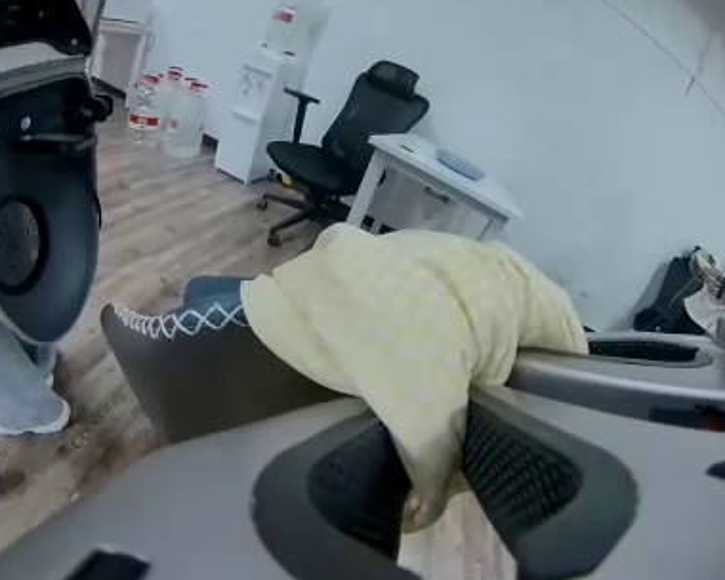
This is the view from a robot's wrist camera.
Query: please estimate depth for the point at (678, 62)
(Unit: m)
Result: approx. 0.75 metres
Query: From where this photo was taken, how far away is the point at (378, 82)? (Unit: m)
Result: approx. 1.41 metres
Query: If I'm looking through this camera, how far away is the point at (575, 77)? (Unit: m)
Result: approx. 1.09 metres
